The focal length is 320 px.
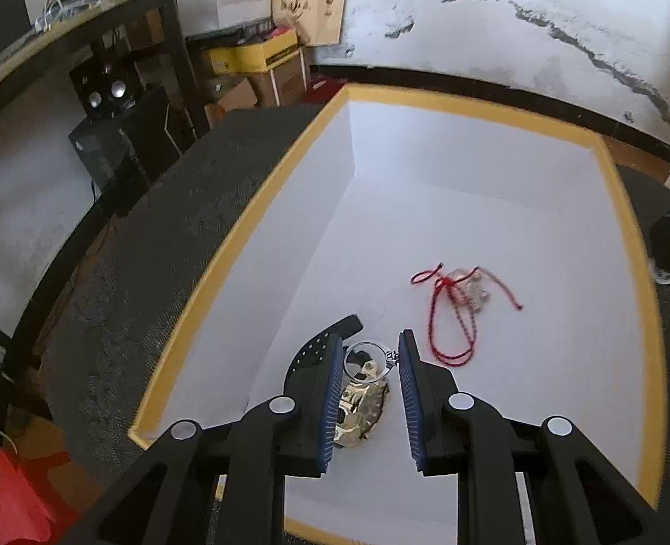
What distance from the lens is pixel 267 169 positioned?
37.4 centimetres

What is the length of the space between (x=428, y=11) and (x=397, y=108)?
1308mm

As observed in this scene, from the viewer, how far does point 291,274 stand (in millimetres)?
253

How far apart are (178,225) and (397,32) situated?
1414 millimetres

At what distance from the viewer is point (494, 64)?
3.686 ft

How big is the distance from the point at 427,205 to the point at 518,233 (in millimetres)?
95

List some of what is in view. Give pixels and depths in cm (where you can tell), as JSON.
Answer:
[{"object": "yellow-rimmed box", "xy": [629, 256], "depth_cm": 14.2}, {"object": "gold watch", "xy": [363, 408], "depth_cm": 17.6}, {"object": "red cord necklace", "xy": [450, 321]}]

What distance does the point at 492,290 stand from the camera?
247 millimetres

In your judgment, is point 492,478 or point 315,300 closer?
point 492,478

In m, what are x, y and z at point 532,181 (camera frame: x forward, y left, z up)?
(0.261, -0.190, 0.088)

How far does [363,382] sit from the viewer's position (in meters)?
0.179

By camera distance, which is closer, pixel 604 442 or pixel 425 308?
pixel 604 442

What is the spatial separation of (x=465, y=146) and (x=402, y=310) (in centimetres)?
16.1

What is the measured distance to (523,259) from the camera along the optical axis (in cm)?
25.8

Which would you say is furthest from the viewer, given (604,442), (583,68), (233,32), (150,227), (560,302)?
(583,68)

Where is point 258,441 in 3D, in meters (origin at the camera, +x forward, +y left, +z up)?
(0.066, 0.018, -0.039)

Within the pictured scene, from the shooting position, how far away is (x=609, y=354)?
14.6cm

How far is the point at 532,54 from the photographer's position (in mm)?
998
